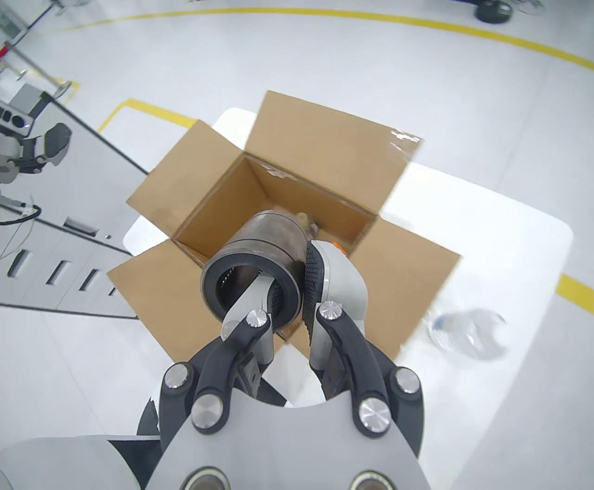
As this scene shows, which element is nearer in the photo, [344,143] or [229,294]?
[229,294]

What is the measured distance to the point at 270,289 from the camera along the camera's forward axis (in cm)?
10.6

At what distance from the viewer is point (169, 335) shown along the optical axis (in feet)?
1.02

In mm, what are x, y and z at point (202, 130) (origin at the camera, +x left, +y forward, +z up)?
(187, 463, 247)

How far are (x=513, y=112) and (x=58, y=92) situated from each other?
14.239 feet

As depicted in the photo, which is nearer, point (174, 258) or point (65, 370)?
point (174, 258)

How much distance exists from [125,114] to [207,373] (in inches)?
105.90

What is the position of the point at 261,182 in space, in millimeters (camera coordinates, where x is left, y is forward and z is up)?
(74, 547, 158)

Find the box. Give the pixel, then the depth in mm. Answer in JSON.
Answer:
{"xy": [325, 139], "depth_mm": 378}

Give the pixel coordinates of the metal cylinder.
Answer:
[274,236]

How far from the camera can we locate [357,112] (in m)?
1.38

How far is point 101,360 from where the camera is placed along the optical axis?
1182mm

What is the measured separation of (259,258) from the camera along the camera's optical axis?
0.347ft

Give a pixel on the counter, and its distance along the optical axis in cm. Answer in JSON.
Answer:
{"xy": [510, 241], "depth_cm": 40.9}

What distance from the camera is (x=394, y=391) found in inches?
2.59

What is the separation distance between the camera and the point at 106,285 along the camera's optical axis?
38.25 inches

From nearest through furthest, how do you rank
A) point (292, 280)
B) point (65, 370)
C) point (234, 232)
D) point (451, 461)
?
1. point (292, 280)
2. point (451, 461)
3. point (234, 232)
4. point (65, 370)

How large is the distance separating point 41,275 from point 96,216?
272mm

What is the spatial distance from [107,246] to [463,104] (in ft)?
6.47

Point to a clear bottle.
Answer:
(466, 331)

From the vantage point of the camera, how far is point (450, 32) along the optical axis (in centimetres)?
140.8
